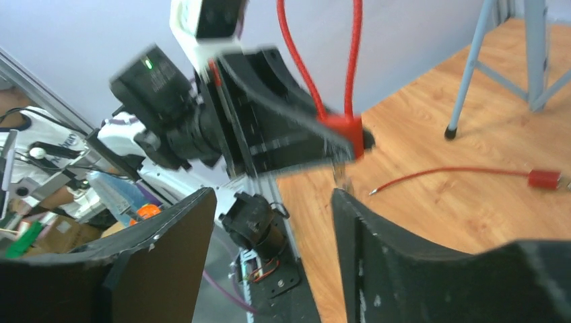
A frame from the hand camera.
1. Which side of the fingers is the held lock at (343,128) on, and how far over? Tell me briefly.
46 mm right, approximately.
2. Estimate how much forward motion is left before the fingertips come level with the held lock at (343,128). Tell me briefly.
About 56 mm, forward only.
